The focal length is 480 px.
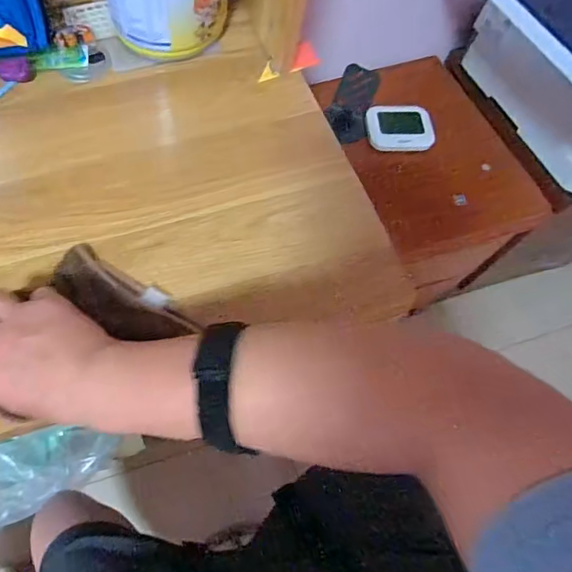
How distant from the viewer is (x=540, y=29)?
64.1 centimetres

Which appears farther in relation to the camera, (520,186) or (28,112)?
(520,186)

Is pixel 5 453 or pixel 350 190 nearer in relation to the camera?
pixel 350 190

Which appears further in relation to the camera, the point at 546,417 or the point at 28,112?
the point at 28,112

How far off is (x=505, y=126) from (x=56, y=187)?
2.536 ft

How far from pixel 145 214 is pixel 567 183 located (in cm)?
71.0

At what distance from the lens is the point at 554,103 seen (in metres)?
0.805

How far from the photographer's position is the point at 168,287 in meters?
0.407

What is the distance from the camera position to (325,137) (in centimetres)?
49.7

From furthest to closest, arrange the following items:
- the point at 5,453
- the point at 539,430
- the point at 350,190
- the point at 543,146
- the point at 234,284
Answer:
the point at 543,146 → the point at 5,453 → the point at 350,190 → the point at 234,284 → the point at 539,430

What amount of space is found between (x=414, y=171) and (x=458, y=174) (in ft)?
0.222

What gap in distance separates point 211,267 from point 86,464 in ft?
1.492

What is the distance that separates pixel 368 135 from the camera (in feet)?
2.793

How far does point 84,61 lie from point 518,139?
2.356 feet

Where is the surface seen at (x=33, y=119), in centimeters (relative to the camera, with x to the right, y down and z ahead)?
(-26.3, -17.4, 45.2)

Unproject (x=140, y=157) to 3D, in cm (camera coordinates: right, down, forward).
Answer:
(-14.6, -12.9, 45.4)

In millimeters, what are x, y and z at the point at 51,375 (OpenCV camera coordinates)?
(-152, 57, 291)

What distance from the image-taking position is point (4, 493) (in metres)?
0.652

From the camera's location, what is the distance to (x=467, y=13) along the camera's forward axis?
878 mm

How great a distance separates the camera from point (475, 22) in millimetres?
872

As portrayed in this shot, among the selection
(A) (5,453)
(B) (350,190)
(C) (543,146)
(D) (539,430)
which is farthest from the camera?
(C) (543,146)

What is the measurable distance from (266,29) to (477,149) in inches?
17.58

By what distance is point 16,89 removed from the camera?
0.464 meters
